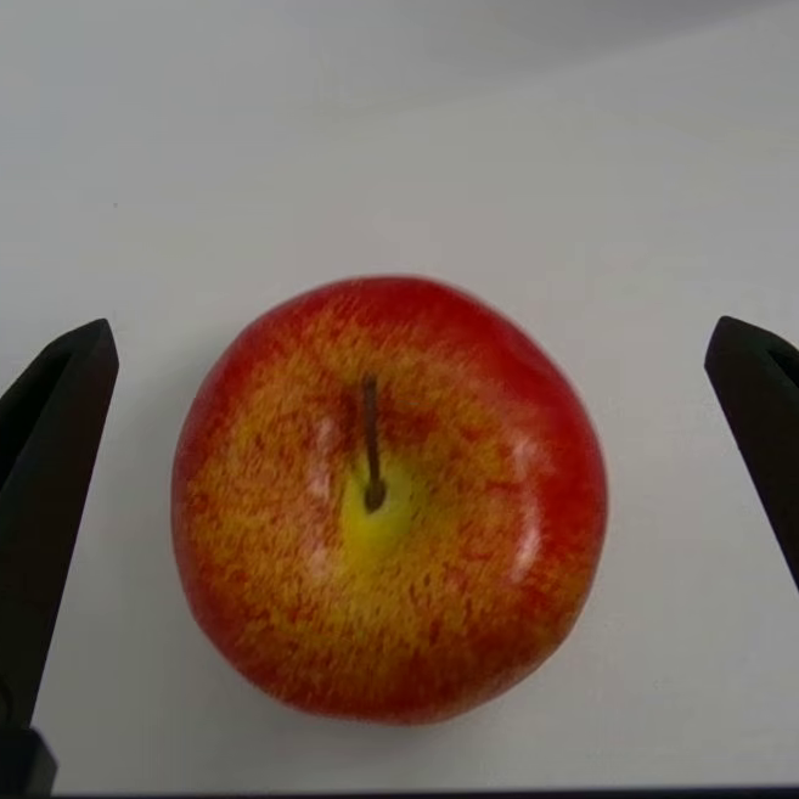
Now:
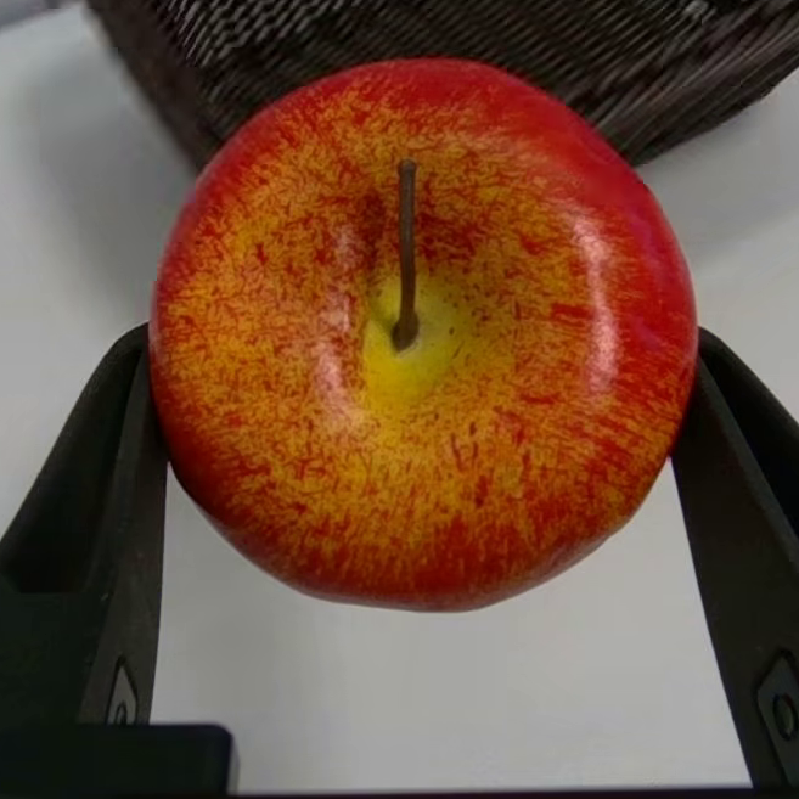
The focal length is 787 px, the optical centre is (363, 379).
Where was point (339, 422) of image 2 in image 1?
moved
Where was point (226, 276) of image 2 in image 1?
moved
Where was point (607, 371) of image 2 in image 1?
moved
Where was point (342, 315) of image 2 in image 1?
moved
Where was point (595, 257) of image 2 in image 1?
moved
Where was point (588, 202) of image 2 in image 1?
moved
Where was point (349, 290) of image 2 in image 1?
moved
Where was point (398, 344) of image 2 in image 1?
moved
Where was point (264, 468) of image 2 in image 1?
moved
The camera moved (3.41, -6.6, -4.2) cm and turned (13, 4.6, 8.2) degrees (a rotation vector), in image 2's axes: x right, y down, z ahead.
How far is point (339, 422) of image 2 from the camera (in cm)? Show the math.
Same point in image 1: it moved, so can't triangulate
Depth by eye ~ 9.4 cm
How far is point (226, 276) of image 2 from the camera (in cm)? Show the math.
Same point in image 1: it moved, so can't triangulate
Depth by eye ~ 9.8 cm
